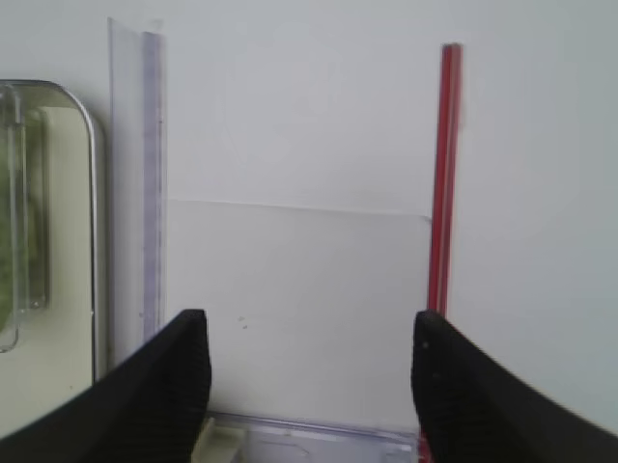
Determine the left-right offset of the red strip located at (451, 52) from the fingertips. Measure in centimetres. Answer in a sentence.
Answer: Seen from the wrist camera, the red strip located at (451, 52) is offset from the fingertips by 7.4 cm right.
How far to go forward till I'm level with the red strip located at (451, 52)? Measure in centimetres. Answer in a sentence.
Answer: Along the tool axis, the red strip located at (451, 52) sits beyond the tool tip by 16.1 cm.
